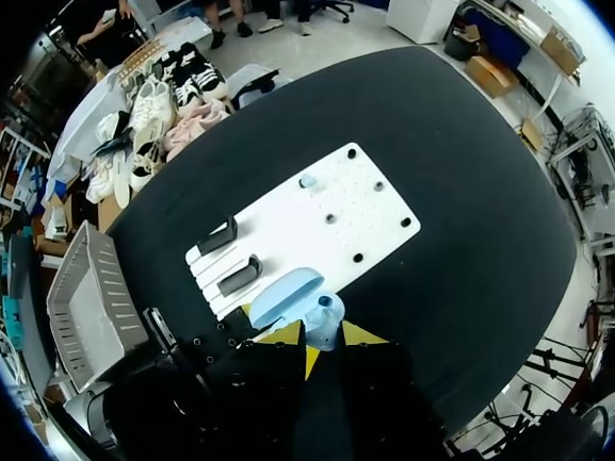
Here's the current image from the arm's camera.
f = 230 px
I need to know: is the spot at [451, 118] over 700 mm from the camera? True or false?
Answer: False.
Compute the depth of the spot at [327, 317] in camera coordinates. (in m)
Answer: 0.112 m.
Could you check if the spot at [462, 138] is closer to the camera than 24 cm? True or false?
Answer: False.
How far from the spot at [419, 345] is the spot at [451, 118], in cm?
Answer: 39.3 cm.
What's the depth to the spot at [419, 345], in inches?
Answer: 9.9 in.
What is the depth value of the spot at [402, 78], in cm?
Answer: 34.4 cm.
